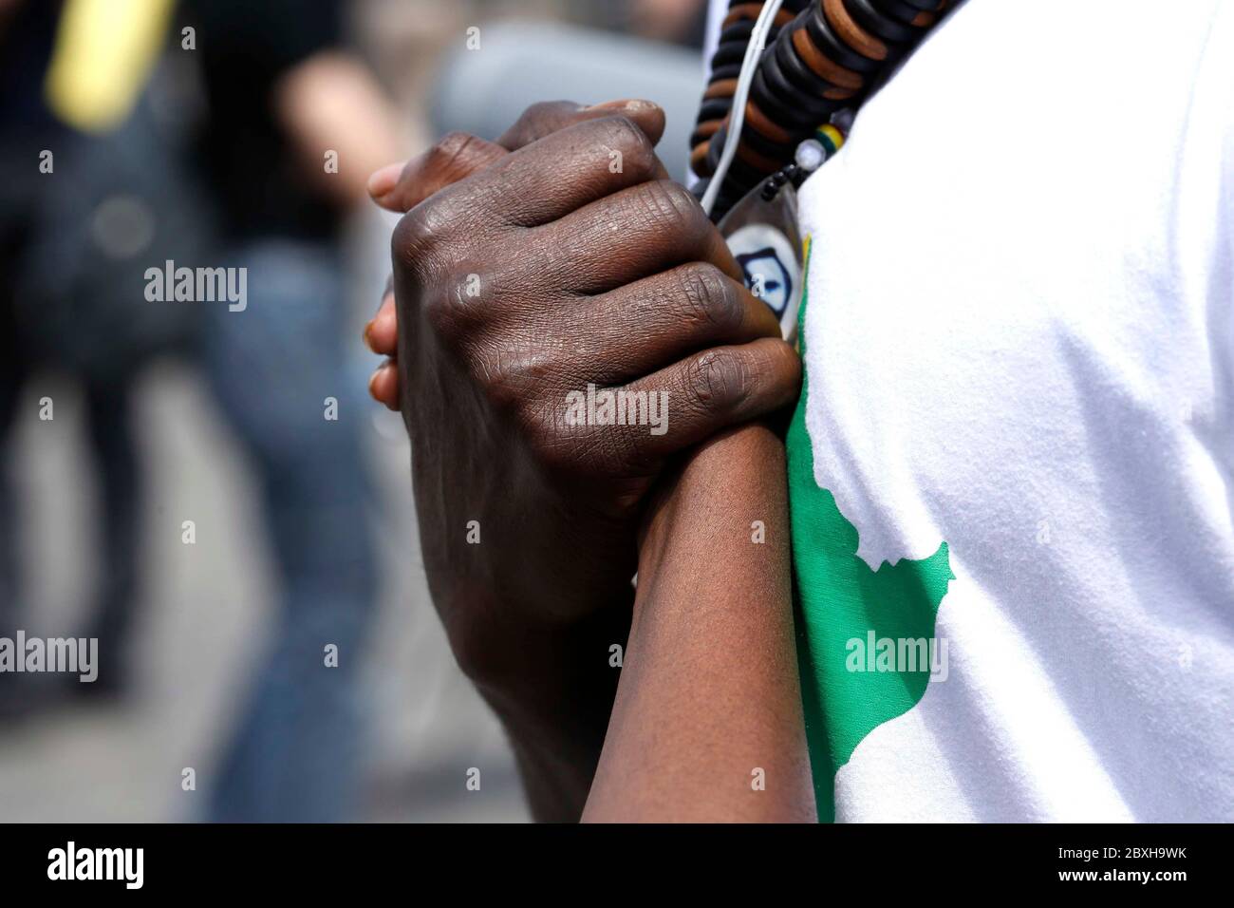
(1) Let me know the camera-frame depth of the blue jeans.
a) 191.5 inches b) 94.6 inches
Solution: b) 94.6 inches
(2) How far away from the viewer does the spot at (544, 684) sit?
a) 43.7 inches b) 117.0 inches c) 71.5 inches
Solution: a) 43.7 inches
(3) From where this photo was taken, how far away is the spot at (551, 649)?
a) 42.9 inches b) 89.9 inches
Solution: a) 42.9 inches
